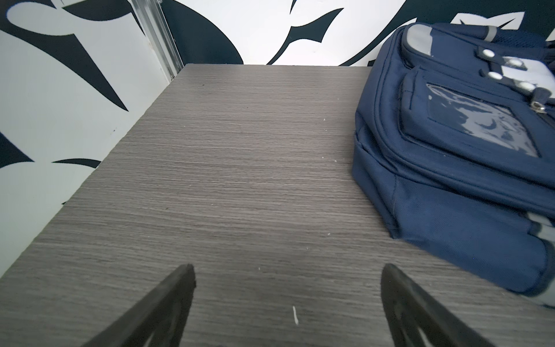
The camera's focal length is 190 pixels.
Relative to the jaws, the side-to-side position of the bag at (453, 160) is 13.2 centimetres to the right.
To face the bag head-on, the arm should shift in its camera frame up.
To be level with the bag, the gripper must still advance 7.2 centimetres.
